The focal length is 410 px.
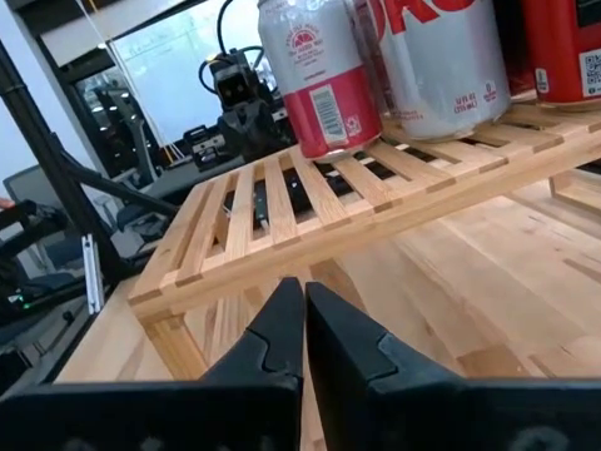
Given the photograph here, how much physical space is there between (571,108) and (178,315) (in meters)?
0.233

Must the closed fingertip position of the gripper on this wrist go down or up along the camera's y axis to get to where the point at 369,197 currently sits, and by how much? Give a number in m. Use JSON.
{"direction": "up", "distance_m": 0.034}

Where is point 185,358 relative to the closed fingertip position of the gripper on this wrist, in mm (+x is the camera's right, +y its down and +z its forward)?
(-68, 56, 113)

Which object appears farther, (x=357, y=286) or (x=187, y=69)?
(x=187, y=69)

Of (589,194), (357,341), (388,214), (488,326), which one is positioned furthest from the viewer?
(589,194)

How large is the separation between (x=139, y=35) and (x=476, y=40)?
3769 mm

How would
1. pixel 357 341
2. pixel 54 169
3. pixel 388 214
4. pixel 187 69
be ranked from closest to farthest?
pixel 357 341
pixel 388 214
pixel 54 169
pixel 187 69

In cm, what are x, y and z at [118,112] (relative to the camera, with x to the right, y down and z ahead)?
(-164.8, -102.3, 354.7)

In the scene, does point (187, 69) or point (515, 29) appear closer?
point (515, 29)

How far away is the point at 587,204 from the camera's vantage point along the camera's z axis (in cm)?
44.4

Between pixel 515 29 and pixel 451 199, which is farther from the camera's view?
pixel 515 29

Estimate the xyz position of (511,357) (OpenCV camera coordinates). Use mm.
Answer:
(156, 98, 309)

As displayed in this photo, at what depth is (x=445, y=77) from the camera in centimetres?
23.4

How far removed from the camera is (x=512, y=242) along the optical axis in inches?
17.36

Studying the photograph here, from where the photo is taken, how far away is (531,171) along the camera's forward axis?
20.5 cm

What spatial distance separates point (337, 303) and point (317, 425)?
0.854 ft

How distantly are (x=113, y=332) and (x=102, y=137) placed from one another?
3.514m

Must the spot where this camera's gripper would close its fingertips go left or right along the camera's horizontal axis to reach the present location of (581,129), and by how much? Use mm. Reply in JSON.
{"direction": "right", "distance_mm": 131}

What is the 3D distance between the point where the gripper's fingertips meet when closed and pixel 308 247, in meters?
0.098

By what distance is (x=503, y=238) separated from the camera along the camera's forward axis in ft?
1.491

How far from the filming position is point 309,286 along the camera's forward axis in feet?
0.332

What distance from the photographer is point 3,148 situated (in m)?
2.968

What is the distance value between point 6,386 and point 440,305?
106.21 inches

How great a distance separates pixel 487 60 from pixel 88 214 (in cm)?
70.7

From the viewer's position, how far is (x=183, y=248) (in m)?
0.263

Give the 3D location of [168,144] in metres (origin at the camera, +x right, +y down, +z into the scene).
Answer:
(-1.183, -0.721, 3.548)

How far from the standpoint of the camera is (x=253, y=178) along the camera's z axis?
376 mm
